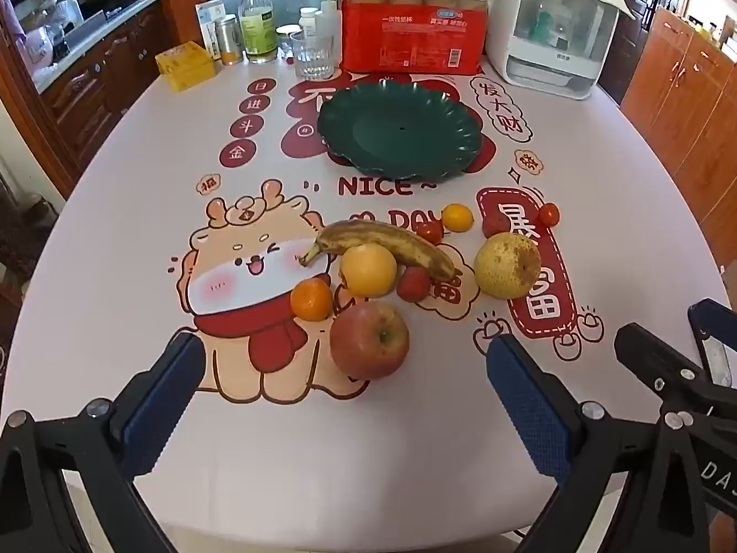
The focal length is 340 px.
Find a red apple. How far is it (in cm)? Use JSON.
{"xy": [370, 336], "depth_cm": 25.6}
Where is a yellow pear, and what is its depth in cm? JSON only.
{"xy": [507, 264], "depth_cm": 28.9}
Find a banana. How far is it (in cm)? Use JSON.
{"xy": [339, 237], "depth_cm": 34.1}
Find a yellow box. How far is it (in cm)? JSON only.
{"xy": [186, 65], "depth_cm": 57.9}
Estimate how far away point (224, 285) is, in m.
0.344
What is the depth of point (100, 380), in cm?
27.5
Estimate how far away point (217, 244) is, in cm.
37.3
